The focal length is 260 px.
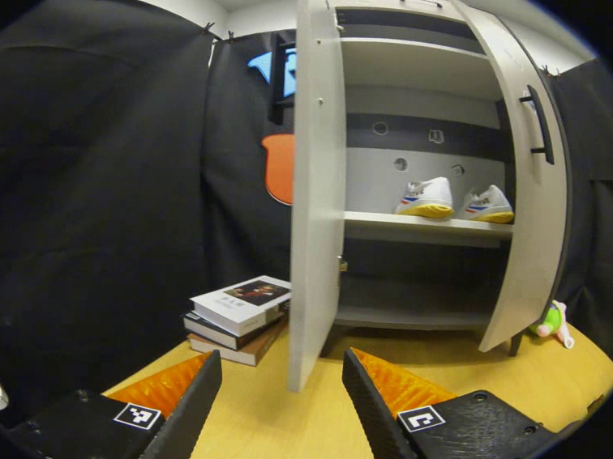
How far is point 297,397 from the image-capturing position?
1.145 feet

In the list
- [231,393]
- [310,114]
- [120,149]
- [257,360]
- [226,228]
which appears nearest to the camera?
[310,114]

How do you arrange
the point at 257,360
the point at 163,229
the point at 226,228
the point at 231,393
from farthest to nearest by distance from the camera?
the point at 226,228, the point at 163,229, the point at 257,360, the point at 231,393

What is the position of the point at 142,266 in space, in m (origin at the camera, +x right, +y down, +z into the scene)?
(-0.500, 0.123, 0.670)

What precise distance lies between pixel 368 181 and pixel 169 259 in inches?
26.30

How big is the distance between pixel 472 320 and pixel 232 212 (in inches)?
31.23

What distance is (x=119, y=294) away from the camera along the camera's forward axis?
595 mm

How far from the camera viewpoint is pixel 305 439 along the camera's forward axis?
0.821 feet

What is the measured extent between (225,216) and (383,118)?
24.85 inches

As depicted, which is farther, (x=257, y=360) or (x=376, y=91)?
(x=376, y=91)

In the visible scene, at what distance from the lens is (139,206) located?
658 mm

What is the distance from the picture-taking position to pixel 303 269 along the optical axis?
0.211 m

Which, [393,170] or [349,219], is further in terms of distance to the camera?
[393,170]

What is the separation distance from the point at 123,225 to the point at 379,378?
0.768m

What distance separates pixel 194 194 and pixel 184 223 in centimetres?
11.8

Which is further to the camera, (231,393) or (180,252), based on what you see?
(180,252)

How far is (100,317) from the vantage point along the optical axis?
1.739ft

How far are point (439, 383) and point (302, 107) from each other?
1.747 ft

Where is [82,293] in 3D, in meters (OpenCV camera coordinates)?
(-0.610, 0.188, 0.488)

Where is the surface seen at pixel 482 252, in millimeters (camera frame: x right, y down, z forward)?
(485, 65, 589)

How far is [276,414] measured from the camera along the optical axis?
303mm

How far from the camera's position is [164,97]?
2.219 feet

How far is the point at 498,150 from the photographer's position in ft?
1.848
